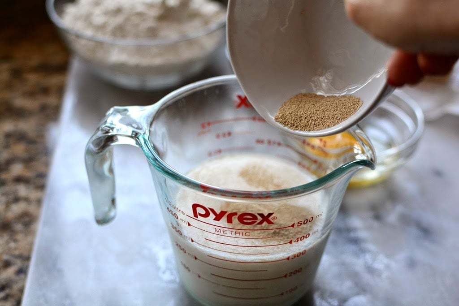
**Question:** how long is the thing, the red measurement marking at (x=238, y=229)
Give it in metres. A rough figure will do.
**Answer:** approx. 0.05 m

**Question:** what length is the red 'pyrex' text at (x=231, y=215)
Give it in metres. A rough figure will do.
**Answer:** approx. 0.04 m

